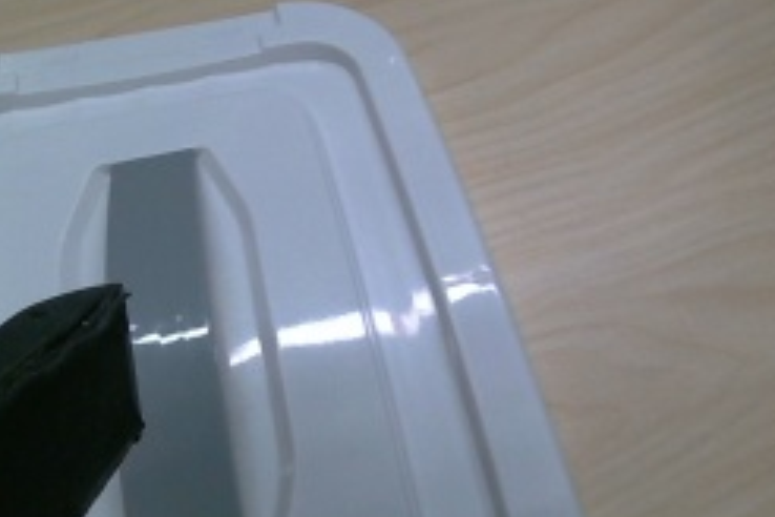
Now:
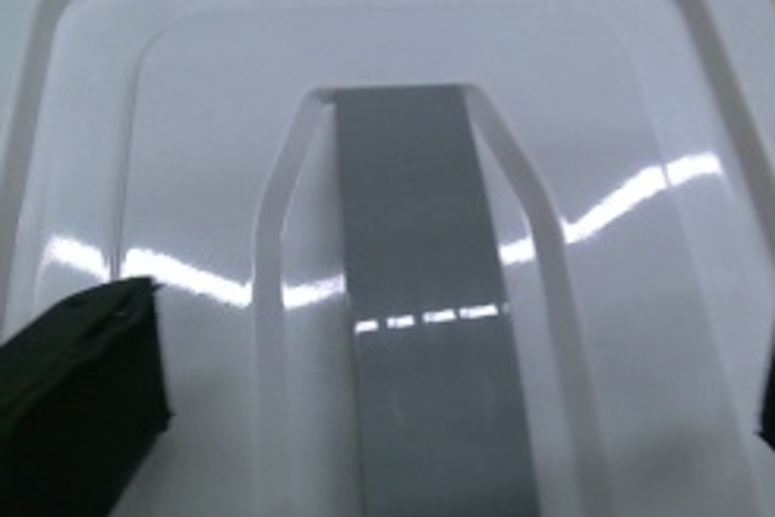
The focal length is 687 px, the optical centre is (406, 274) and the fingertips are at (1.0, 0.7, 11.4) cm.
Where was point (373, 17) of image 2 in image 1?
[141, 114]
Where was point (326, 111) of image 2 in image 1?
[106, 179]
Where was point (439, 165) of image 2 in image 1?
[173, 204]
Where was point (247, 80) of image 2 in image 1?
[55, 168]
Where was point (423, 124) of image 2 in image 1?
[167, 178]
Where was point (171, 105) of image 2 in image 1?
[6, 193]
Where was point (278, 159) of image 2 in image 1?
[72, 217]
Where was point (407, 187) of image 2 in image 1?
[150, 220]
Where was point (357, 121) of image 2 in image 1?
[124, 183]
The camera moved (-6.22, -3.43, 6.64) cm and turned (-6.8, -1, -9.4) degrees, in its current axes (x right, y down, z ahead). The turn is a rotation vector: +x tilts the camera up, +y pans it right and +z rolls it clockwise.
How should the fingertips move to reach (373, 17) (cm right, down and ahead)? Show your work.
In image 1: (141, 114)
Lens distortion: small
Without the rotation = (141, 114) rotated by (6.8, 1, 9.4) degrees = (182, -15)
Shift in x = 182 - 373 = -191 px
Pixels from centre = 182 - 406 = -224 px
Depth = (focal length × move right - pixels from centre × move ahead) / shift = (687 × (-6.22) - (-224) × 6.64) / (-191) = (-4273.14 - (-1487.36)) / (-191) = -2785.78 / (-191) = 14.6 cm
Right of the camera = (x - centre x) × depth / focal length = (373 - 406) × 14.6 / 687 = -0.7 cm
Down from the camera = (y - centre y) × depth / focal length = (17 - 274) × 14.6 / 687 = -5.5 cm
From the fingertips = (right, down, depth) - fingertips = (-0.7, -5.5, 14.6) - (1.0, 0.7, 11.4) = (-1.7, -6.2, 3.2) cm
Would closing now pinch that exact spot? no
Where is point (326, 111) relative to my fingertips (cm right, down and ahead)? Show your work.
In image 1: (106, 179)
Lens distortion: small
Without the rotation = (106, 179) rotated by (6.8, 1, 9.4) degrees = (139, 47)
Shift in x = 139 - 326 = -187 px
Pixels from centre = 139 - 406 = -267 px
Depth = (focal length × move right - pixels from centre × move ahead) / shift = (687 × (-6.22) - (-267) × 6.64) / (-187) = (-4273.14 - (-1772.88)) / (-187) = -2500.26 / (-187) = 13.4 cm
Right of the camera = (x - centre x) × depth / focal length = (326 - 406) × 13.4 / 687 = -1.6 cm
Down from the camera = (y - centre y) × depth / focal length = (111 - 274) × 13.4 / 687 = -3.2 cm
From the fingertips = (right, down, depth) - fingertips = (-1.6, -3.2, 13.4) - (1.0, 0.7, 11.4) = (-2.6, -3.9, 2.0) cm
Would closing now pinch that exact spot? no
